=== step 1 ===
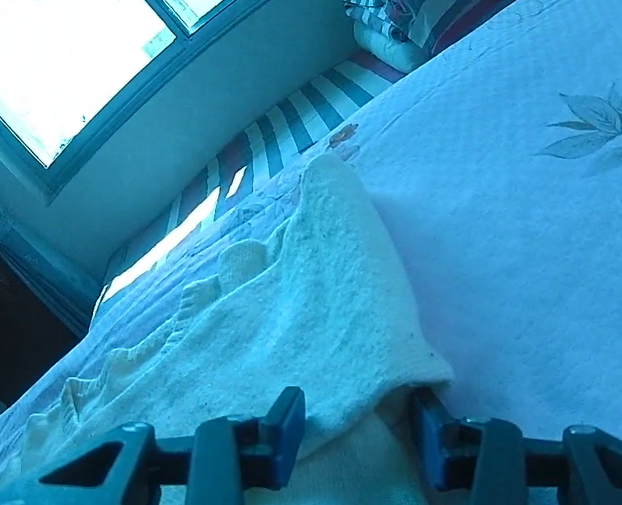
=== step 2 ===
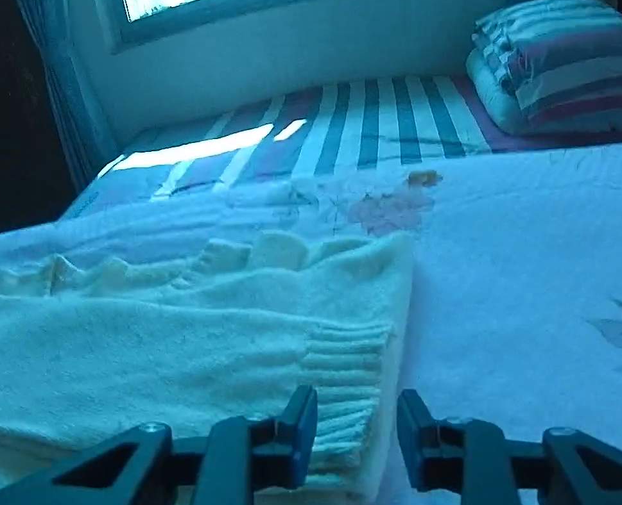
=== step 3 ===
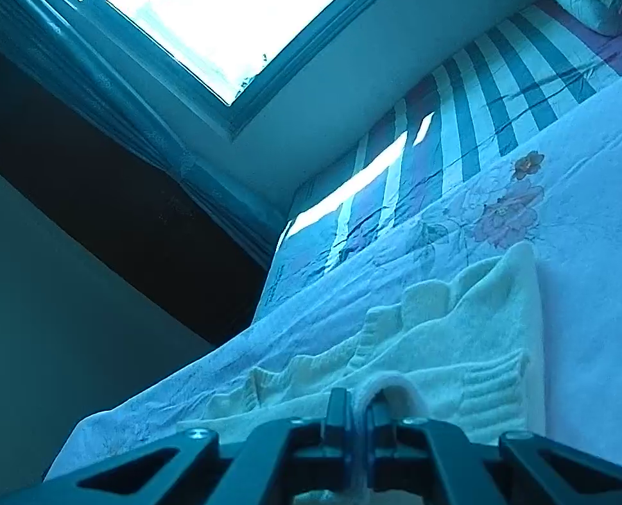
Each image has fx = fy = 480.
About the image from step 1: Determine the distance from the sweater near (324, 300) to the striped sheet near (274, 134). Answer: That's roughly 1.458 m.
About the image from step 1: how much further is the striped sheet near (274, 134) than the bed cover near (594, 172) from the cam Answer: 1.403 m more distance.
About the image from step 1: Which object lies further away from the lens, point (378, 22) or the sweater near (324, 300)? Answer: Point (378, 22) is more distant.
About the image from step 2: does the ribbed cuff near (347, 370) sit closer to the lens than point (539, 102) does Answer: yep
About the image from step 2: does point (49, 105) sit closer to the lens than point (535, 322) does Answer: nope
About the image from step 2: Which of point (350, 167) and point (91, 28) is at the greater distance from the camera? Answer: Point (91, 28) is the farther one.
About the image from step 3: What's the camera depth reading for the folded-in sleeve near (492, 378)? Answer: 0.218 m.
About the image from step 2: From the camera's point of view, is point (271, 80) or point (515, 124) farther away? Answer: That would be point (271, 80).
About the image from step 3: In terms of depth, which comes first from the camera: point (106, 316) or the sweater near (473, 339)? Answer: Should be the sweater near (473, 339).
